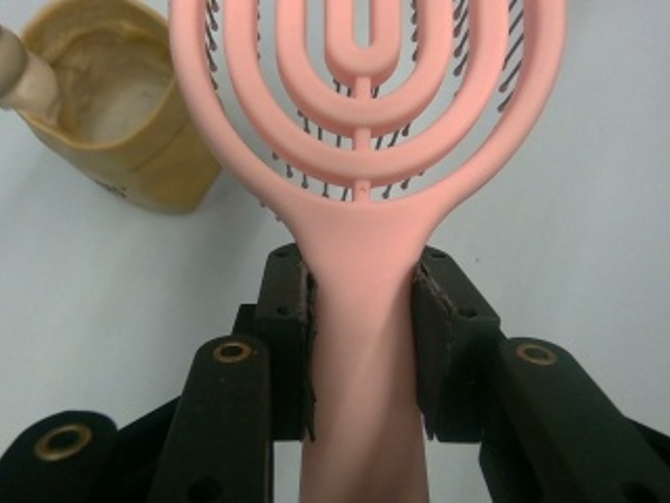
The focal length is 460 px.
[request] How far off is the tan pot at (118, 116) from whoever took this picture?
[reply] roughly 9.2 inches
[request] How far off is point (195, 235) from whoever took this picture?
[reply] roughly 9.3 inches
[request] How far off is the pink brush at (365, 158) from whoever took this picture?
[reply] roughly 3.1 inches
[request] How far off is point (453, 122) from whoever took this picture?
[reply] roughly 3.0 inches
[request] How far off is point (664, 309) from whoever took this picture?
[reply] roughly 8.4 inches
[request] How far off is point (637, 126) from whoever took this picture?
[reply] roughly 9.3 inches
